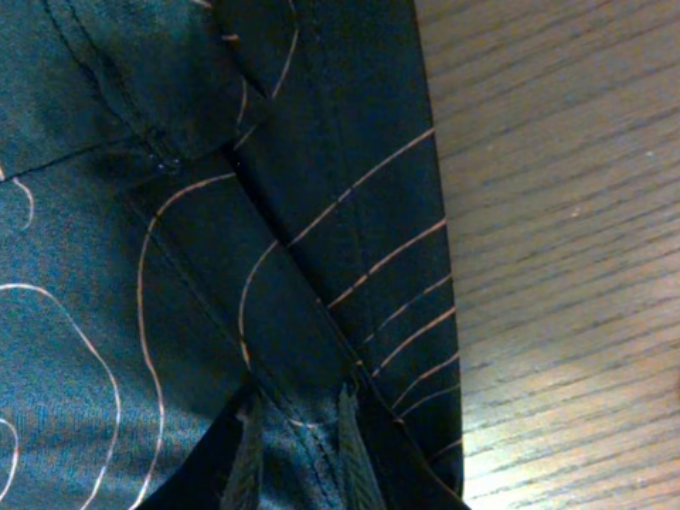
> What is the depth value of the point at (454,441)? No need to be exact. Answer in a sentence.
I'd say 10 centimeters.
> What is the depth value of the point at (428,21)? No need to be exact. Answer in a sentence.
I'd say 8 centimeters.
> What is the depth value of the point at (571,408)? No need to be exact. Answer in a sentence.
I'd say 10 centimeters.
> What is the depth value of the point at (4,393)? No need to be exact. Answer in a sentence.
I'd say 9 centimeters.
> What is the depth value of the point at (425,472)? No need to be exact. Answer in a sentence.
I'd say 7 centimeters.
